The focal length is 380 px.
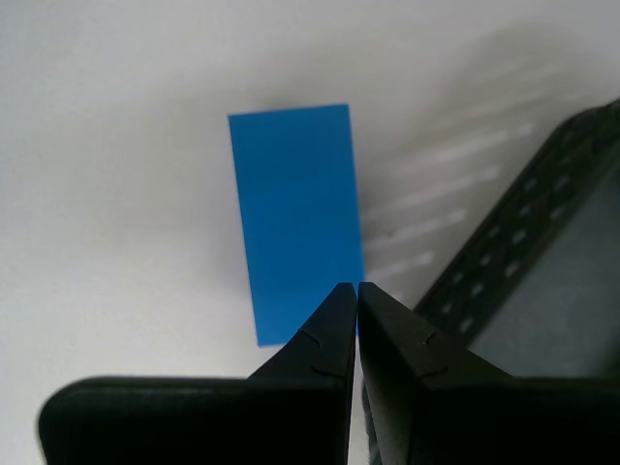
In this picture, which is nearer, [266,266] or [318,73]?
[266,266]

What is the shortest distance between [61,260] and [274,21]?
136 millimetres

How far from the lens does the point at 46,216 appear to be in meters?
0.157

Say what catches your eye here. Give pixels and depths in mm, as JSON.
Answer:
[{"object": "black basket", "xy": [513, 263], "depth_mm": 150}, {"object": "blue block", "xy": [295, 214], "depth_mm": 127}]

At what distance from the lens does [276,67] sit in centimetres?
16.4

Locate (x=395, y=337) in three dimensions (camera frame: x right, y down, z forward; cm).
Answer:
(1.6, 1.9, 7.0)

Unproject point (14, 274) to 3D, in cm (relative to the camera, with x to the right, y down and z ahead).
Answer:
(-12.3, 1.8, 15.7)

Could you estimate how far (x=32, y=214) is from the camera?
15.7 cm

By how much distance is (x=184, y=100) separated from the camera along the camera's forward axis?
0.161 meters

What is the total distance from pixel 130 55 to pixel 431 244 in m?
0.155

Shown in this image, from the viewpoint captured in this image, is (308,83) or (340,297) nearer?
(340,297)

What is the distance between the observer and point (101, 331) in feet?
0.527

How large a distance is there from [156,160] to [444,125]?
12.8 cm

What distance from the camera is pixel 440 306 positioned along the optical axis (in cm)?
16.5

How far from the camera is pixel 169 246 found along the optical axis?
0.162m

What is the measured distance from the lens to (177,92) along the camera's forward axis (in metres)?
0.161

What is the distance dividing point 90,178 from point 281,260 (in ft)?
0.307

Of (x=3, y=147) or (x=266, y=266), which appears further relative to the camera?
(x=3, y=147)
